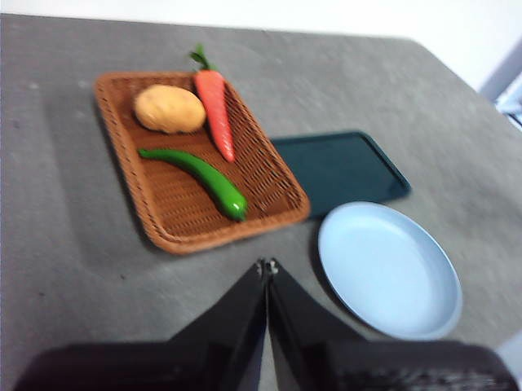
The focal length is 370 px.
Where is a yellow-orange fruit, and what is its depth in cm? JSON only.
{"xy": [169, 110], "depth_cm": 48.0}
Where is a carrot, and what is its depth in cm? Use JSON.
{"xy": [216, 101], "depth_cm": 51.8}
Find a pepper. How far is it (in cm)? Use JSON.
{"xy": [200, 173], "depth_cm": 46.0}
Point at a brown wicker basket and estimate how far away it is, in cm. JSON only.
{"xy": [269, 167], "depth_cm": 48.1}
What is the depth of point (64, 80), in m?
0.540
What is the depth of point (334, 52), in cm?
88.0
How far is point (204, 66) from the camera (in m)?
0.534
